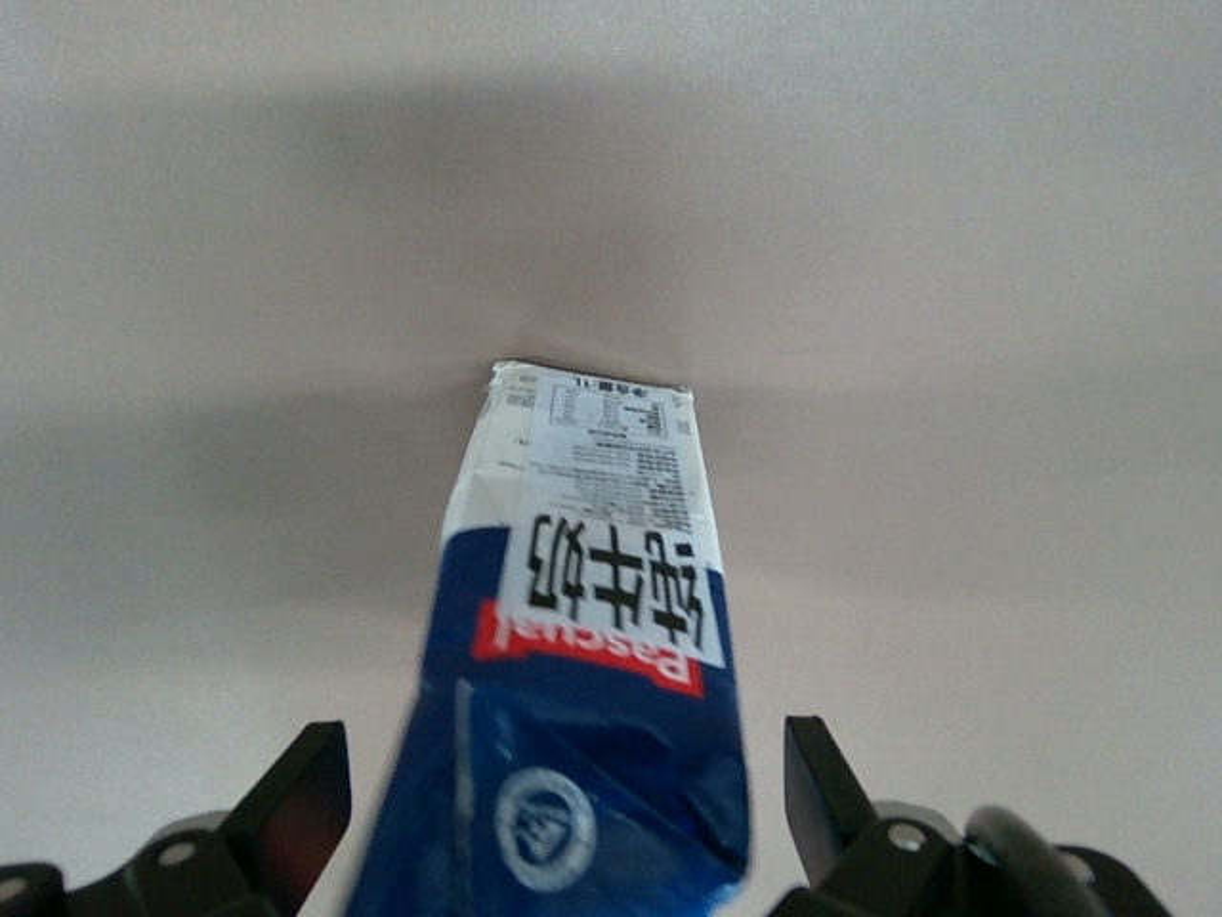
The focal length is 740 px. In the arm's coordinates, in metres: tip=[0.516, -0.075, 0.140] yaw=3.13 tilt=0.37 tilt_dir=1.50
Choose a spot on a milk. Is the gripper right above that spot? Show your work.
Milk: at (583, 652)
Where the gripper would land: (591, 443)
Offset right in the picture ≈ 0.005 m
Offset up in the picture ≈ 0.025 m (measured in the arm's xy plane; from this camera angle, the point appears below the landing spot)
Picture right, in the arm's axes = (cos(yaw), sin(yaw)) = (cos(3.13), sin(3.13)) = (-1.000, 0.012)
Picture up, in the arm's axes = (-sin(yaw), cos(yaw)) = (-0.012, -1.000)
Move = offset right × picture right + offset up × picture up = 0.005 × (-1.000, 0.012) + 0.025 × (-0.012, -1.000) = (-0.005, -0.025) m
New position = tip + move = (0.516, -0.075) + (-0.005, -0.025) = (0.511, -0.100) m
Distance to move = √((-0.005)² + (-0.025)²) = 0.025 m
Lined up (within 0.02 m)? 0.025 ≥ 0.02, so no
